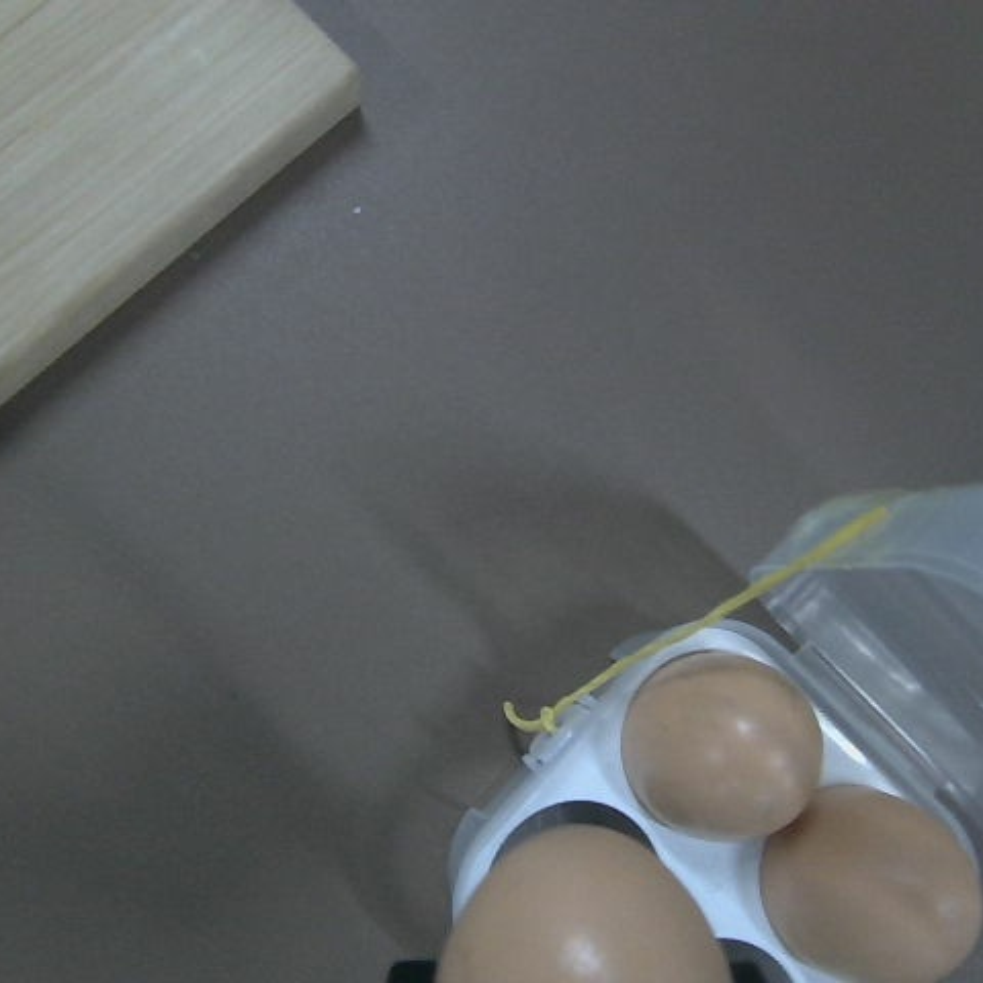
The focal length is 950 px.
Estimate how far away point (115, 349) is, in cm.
24.6
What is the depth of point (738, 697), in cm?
20.4
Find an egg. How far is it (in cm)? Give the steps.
Location: (719, 732)
Endpoints: (628, 715), (819, 778)
Apparent span = √((819 - 628)² + (778 - 715)²) = 201 px
True span ≈ 4.3 cm
Depth = focal length · true span / apparent span = 950 · 4.3 / 201 = 20.3 cm
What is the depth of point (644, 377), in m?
0.269
